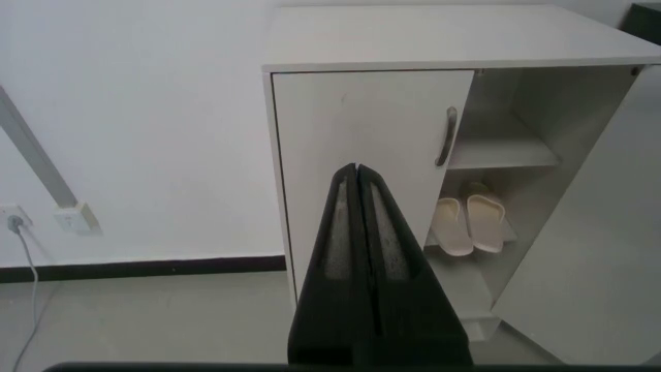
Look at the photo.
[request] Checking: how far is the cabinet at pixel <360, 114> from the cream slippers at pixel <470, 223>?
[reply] 46.6 centimeters
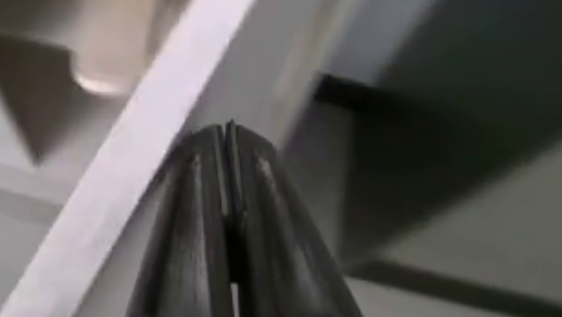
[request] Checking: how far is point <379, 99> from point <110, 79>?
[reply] 45.6 centimeters
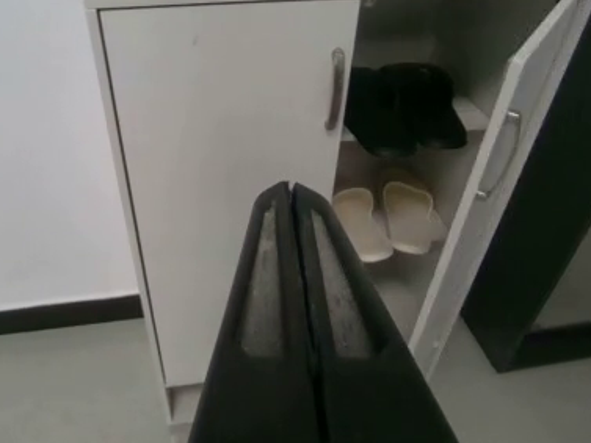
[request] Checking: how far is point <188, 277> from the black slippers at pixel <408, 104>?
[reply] 38.7 centimeters
